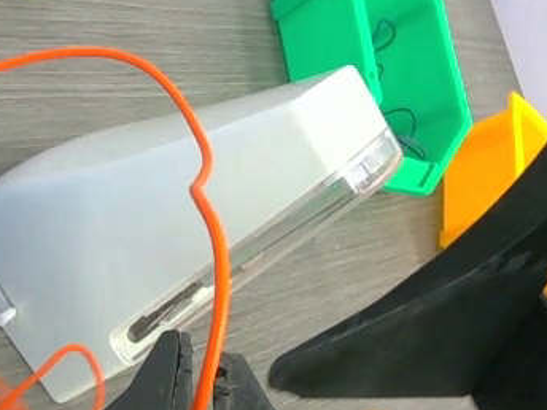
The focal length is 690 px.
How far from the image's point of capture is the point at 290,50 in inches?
20.99

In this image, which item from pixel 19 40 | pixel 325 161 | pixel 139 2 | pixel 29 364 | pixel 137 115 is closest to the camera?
pixel 325 161

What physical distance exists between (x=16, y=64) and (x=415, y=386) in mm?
259

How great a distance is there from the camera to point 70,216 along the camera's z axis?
266mm

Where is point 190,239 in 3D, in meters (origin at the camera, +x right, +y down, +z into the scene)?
(-0.030, 0.012, 0.242)

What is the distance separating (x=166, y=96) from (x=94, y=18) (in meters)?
0.06

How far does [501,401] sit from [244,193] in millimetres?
109

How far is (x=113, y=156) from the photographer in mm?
252

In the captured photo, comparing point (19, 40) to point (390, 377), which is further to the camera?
point (19, 40)

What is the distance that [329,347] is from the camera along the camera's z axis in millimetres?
209

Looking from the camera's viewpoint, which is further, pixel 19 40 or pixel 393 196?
pixel 393 196

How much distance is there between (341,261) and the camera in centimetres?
51.2

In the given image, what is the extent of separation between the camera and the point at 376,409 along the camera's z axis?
19.20 inches

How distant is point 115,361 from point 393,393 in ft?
0.40

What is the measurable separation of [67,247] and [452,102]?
0.36 metres

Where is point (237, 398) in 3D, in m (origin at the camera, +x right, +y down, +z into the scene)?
(-0.006, 0.030, 0.103)

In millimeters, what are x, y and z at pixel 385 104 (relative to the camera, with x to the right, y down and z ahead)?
(91, -81, 586)

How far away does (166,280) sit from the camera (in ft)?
0.83

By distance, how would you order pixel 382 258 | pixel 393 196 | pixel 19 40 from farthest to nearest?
1. pixel 393 196
2. pixel 382 258
3. pixel 19 40

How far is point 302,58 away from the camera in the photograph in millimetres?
522

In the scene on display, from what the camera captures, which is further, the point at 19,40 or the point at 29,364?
the point at 19,40

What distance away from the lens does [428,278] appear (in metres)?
0.21

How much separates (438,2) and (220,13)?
18.0 centimetres
